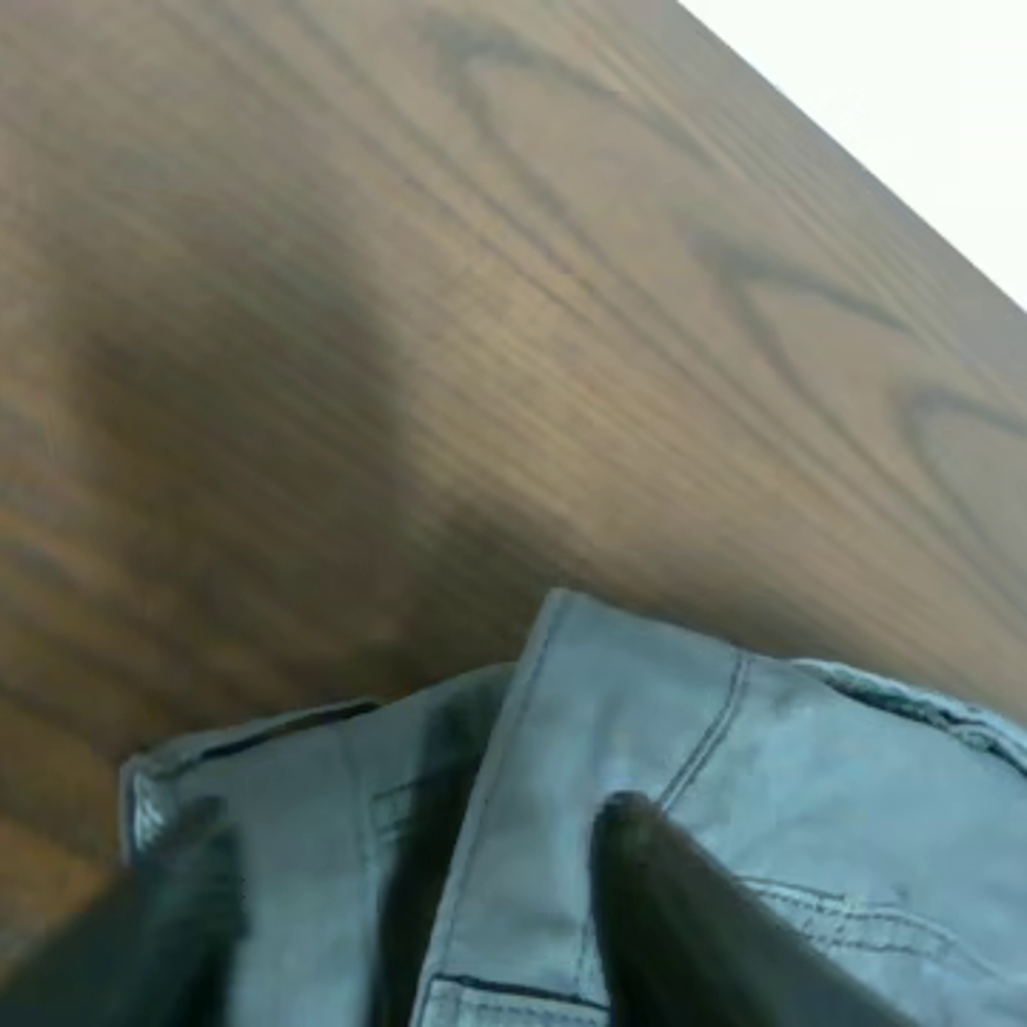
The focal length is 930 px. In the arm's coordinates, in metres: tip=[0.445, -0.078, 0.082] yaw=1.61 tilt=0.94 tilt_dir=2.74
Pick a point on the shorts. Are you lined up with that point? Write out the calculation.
Shorts: at (840, 825)
Spot straight below the gripper: (158, 848)
Error right in the picture ≈ 0.159 m
Error up in the picture ≈ 0.008 m
Picture right, in the arm's axes = (cos(yaw), sin(yaw)) = (cos(1.61), sin(1.61)) = (-0.039, 0.999)
Picture up, in the arm's axes = (-sin(yaw), cos(yaw)) = (-0.999, -0.039)
Move = error right × picture right + error up × picture up = 0.159 × (-0.039, 0.999) + 0.008 × (-0.999, -0.039) = (-0.014, 0.159) m
New position = tip + move = (0.445, -0.078) + (-0.014, 0.159) = (0.431, 0.081) m
Length of the move = √((-0.014)² + 0.159²) = 0.160 m
Lined up (within 0.02 m)? 0.160 ≥ 0.02, so no
